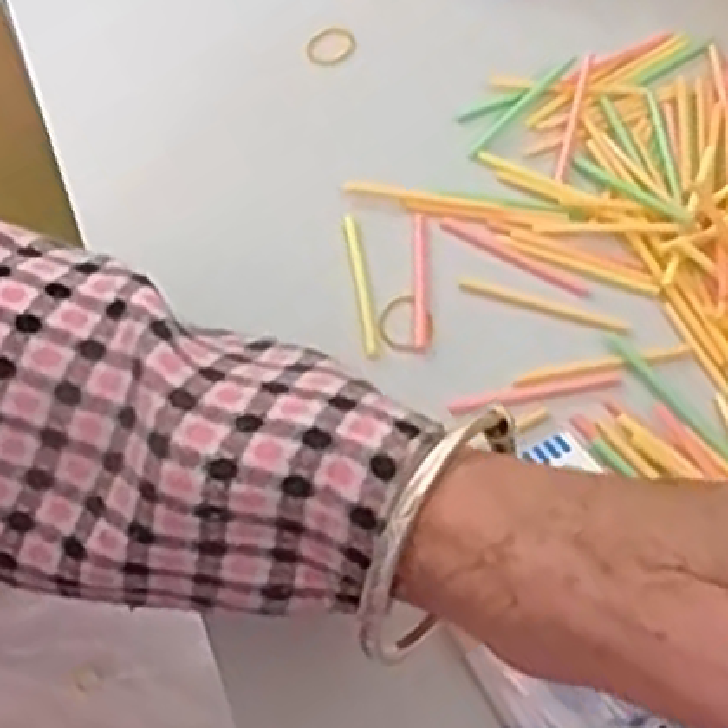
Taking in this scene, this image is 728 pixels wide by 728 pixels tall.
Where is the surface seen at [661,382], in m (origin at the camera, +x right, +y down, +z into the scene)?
(0.104, 0.006, 0.424)

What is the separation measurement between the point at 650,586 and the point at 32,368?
159 mm

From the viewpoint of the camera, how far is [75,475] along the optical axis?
307mm

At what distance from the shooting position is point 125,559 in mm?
300

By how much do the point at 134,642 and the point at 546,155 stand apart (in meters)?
0.71

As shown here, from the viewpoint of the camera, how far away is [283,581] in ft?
0.96

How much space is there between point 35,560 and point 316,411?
0.09 metres

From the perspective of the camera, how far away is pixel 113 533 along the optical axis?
300mm

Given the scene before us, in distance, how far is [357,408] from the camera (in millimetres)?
280

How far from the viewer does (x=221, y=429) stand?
0.928 feet

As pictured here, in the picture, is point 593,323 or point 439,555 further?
point 593,323

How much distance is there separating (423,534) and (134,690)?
0.84 metres

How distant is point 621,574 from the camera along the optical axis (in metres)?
0.23

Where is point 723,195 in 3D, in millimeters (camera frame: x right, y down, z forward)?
(134, -63, 450)

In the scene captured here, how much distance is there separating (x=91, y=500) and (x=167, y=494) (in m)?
0.03

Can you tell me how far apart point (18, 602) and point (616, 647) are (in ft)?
2.98

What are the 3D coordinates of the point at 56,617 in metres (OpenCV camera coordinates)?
(-0.262, 0.216, 1.061)

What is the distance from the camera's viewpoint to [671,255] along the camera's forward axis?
441mm

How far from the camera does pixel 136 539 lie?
0.972 ft
